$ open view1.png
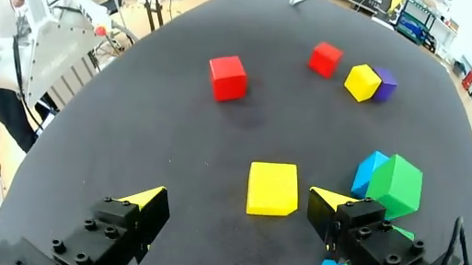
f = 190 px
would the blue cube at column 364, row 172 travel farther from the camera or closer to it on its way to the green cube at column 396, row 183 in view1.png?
Closer
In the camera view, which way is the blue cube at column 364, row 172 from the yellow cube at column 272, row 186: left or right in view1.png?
Right
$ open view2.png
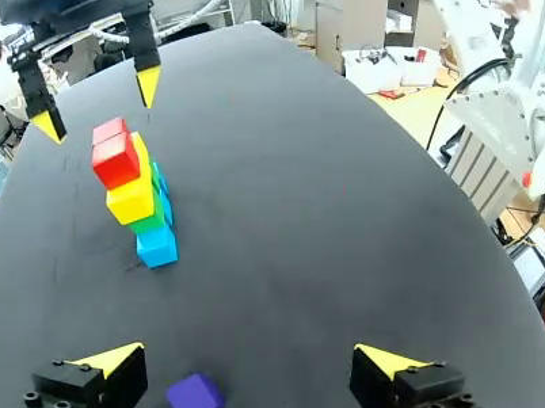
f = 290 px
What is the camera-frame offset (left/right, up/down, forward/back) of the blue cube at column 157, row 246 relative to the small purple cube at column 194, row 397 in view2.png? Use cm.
4.4 cm to the left, 10.8 cm up, 7.1 cm forward
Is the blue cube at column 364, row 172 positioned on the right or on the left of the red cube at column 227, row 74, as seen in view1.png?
Right
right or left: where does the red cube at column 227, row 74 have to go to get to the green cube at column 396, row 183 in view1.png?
Right
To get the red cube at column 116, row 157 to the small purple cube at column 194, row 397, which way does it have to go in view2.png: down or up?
Down
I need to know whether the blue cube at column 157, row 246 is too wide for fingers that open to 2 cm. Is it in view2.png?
Yep
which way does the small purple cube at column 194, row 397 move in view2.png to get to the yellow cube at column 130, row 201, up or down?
Up
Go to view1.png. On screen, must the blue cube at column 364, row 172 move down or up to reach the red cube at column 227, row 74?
Up
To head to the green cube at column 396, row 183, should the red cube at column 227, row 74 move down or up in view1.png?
Down
